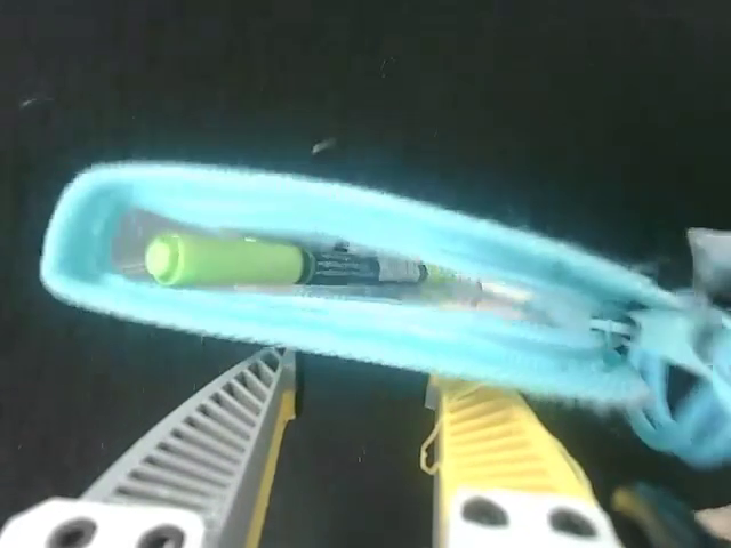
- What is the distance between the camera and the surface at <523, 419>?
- approximately 10.0 cm
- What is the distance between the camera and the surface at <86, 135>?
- approximately 36.0 cm
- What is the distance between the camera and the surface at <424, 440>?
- approximately 28.8 cm
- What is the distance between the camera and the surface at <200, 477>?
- approximately 8.9 cm
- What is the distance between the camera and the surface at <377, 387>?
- approximately 30.0 cm
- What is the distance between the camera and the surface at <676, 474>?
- approximately 26.6 cm
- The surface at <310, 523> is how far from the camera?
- approximately 27.8 cm
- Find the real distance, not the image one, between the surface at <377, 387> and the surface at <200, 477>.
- approximately 21.6 cm
